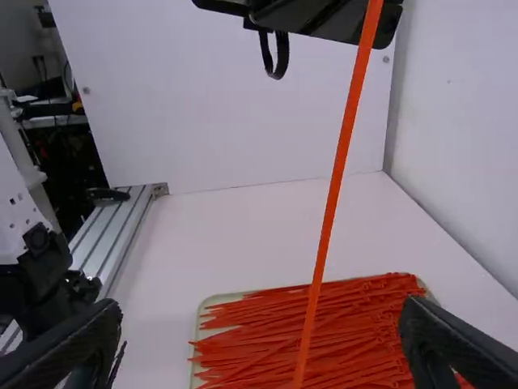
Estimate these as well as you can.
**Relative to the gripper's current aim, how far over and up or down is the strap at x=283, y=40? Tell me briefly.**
Jog 1.4 centimetres right and 7.5 centimetres up.

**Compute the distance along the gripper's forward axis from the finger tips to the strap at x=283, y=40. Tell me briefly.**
About 15.6 centimetres along the axis.

